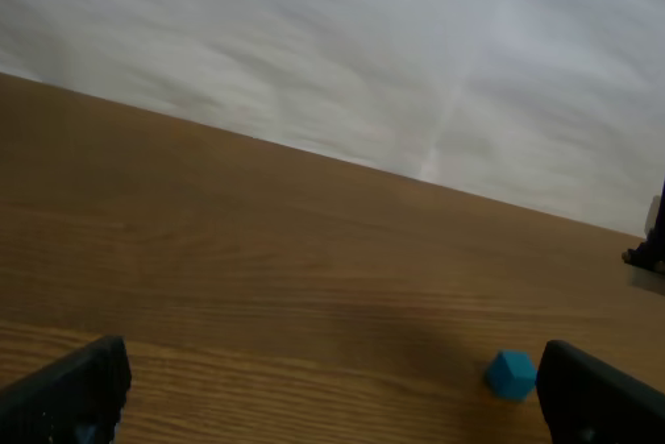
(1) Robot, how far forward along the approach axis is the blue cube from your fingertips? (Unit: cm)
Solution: Roughly 18.0 centimeters
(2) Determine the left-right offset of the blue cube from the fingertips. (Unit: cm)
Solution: Right by 13.3 centimeters
